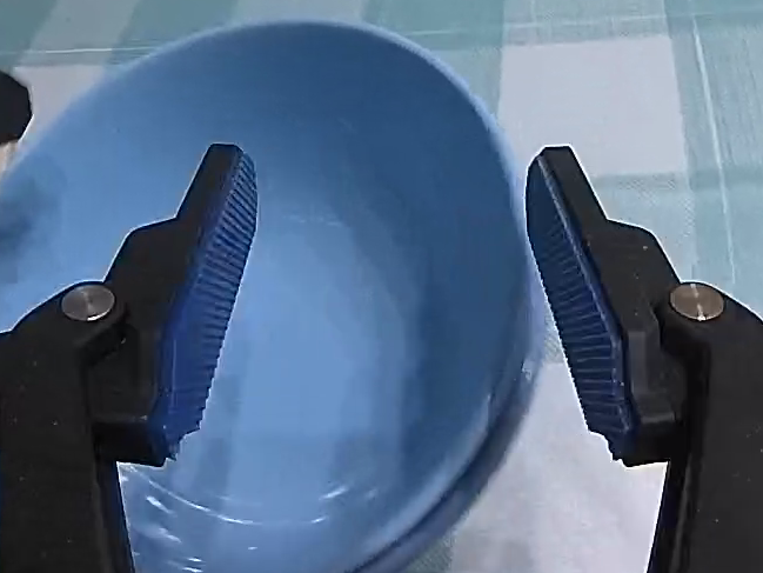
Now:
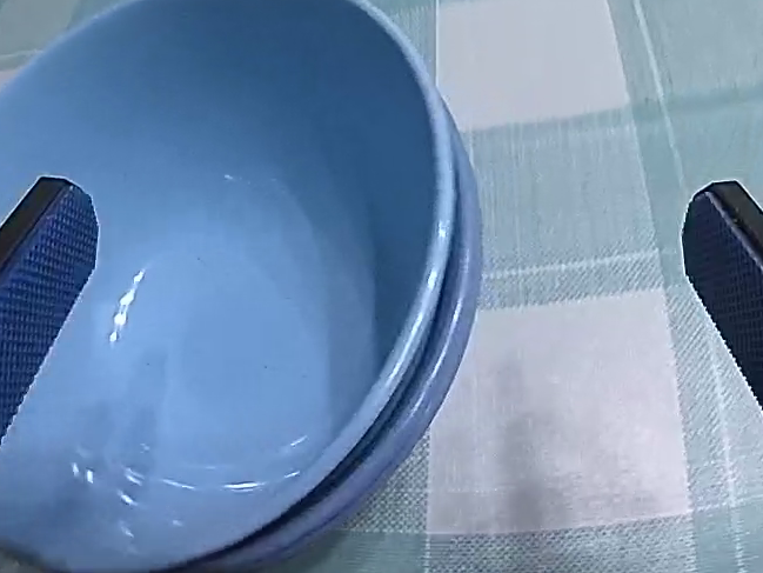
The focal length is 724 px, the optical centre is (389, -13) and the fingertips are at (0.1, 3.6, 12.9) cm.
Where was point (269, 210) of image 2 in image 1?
[330, 251]
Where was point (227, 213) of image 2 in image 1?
[289, 250]
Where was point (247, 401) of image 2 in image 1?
[302, 440]
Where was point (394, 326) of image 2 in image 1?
[453, 379]
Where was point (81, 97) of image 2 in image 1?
[142, 125]
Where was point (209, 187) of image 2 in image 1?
[272, 222]
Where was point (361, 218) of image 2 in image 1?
[419, 269]
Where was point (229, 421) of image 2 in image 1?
[284, 458]
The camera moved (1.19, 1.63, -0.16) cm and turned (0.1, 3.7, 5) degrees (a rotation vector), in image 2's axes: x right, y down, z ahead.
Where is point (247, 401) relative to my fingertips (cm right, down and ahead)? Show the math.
In image 1: (302, 440)
Lens distortion: too large to triangulate
Depth by eye ~ 18.8 cm
Right of the camera ~ -4.3 cm
Down from the camera ~ 12.4 cm
Offset = (right, down, depth) - fingertips = (-4.3, 12.4, 18.8) - (0.1, 3.6, 12.9) = (-4.4, 8.8, 5.9) cm
Would closing now pinch that exact spot? no
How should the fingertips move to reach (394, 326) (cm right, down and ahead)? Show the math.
In image 1: (453, 379)
Lens distortion: too large to triangulate
Depth by eye ~ 18.8 cm
Right of the camera ~ 0.1 cm
Down from the camera ~ 9.5 cm
Offset = (right, down, depth) - fingertips = (0.1, 9.5, 18.8) - (0.1, 3.6, 12.9) = (0.0, 5.9, 5.9) cm
Would closing now pinch that exact spot? no
